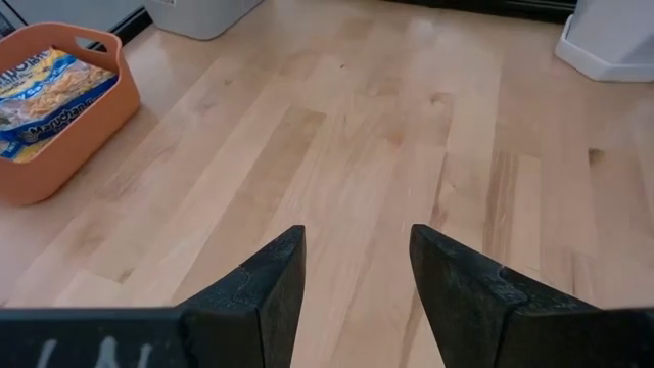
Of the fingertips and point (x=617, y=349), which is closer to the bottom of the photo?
point (x=617, y=349)
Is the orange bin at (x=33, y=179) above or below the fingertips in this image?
above
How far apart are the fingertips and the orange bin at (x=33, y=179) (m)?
0.349
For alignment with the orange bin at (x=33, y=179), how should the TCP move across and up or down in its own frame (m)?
0.288 to the left; 0.042 down
